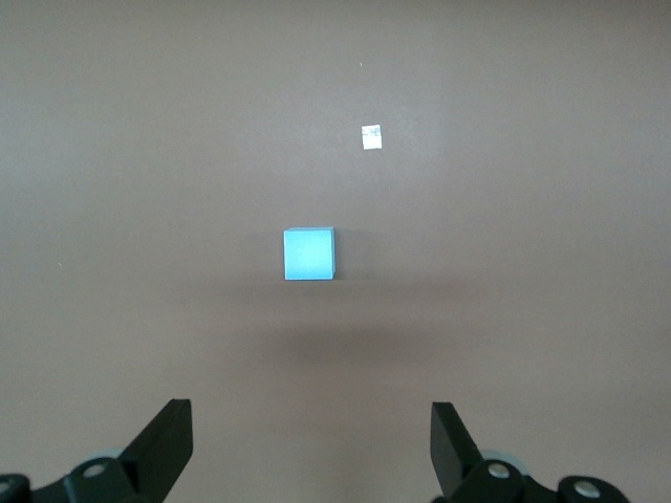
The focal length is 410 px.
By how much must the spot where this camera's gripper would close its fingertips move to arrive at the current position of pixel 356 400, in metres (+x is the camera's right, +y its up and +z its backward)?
(0.036, -0.144, -0.414)

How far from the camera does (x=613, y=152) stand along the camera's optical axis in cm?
51.9

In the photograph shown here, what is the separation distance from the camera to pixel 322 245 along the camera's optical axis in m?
0.493

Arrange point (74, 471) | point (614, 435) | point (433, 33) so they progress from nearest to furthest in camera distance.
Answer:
point (74, 471) → point (433, 33) → point (614, 435)

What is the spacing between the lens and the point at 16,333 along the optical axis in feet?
1.928

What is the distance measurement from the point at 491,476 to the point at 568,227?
0.516m

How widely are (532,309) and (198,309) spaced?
46.1cm

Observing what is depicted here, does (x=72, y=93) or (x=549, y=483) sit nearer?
(x=72, y=93)

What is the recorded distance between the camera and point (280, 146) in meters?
0.536

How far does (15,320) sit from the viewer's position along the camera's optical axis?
0.585 meters

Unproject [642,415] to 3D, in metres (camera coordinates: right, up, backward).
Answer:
(0.422, -0.222, -0.561)

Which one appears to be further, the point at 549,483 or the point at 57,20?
the point at 549,483

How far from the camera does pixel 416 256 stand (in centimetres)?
54.8

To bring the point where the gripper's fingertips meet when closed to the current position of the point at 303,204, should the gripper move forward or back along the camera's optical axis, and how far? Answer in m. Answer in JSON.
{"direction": "forward", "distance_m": 0.381}

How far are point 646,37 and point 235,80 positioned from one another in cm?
51.5

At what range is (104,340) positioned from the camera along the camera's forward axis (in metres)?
0.583

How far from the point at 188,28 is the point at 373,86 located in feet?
0.821

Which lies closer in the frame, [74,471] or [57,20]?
[74,471]

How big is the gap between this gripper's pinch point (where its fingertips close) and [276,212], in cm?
40.9

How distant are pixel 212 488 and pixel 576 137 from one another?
0.712 m

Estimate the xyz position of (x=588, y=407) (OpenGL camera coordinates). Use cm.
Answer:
(35.0, -21.2, -56.4)

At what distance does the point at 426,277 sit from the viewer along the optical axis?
551 mm

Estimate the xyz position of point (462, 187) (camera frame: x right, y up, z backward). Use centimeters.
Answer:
(16.3, 9.1, -53.3)

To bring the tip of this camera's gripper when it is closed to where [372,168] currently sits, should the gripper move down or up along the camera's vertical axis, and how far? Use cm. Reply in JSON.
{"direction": "up", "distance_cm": 17.8}

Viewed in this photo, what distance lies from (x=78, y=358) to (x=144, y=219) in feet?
0.763

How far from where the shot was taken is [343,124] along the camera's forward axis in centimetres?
52.8

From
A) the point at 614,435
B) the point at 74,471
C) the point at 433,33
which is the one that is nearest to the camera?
the point at 74,471
